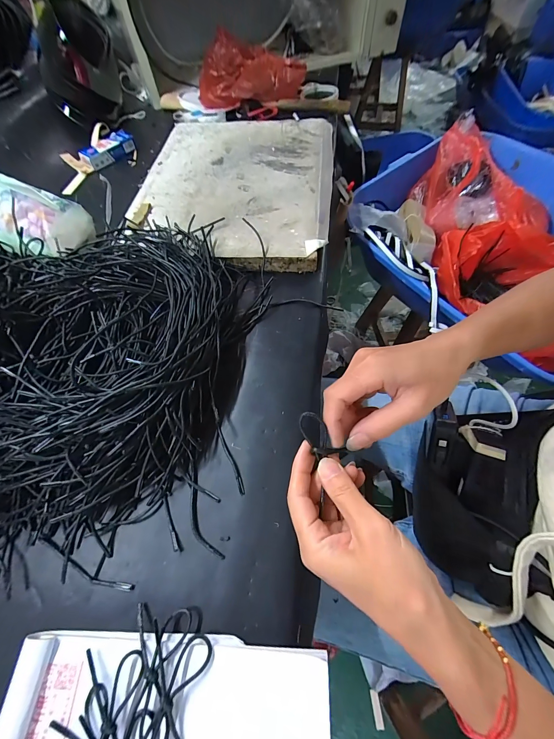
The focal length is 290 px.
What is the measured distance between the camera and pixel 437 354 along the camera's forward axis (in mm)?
219

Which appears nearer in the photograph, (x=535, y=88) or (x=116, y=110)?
(x=116, y=110)

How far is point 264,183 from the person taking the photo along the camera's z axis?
1.548 feet

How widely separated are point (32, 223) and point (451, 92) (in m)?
2.76

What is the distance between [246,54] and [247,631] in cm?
109.2

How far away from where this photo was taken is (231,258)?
1.291ft

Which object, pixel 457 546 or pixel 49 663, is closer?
pixel 49 663

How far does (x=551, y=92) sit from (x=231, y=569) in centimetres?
248.7

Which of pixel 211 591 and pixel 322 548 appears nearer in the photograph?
pixel 322 548

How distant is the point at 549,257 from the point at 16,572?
0.96 meters

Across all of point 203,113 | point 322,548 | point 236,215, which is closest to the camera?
point 322,548

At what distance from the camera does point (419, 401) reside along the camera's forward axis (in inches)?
8.31

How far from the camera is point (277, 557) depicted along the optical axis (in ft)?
0.80

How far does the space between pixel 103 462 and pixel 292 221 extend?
379 millimetres

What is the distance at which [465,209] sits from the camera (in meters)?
0.66

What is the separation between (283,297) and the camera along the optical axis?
0.38 m

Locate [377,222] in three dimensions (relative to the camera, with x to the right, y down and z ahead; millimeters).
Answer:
(199, -293, 582)

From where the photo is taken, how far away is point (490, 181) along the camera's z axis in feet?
2.18

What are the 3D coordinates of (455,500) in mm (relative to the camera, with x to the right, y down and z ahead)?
(185, 136, 303)

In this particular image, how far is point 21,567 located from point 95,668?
0.11 metres

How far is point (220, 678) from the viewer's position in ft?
0.66

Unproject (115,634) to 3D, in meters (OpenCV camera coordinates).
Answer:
(-0.122, 0.200, 0.221)

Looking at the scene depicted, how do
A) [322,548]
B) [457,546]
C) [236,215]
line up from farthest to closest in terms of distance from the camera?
1. [236,215]
2. [457,546]
3. [322,548]
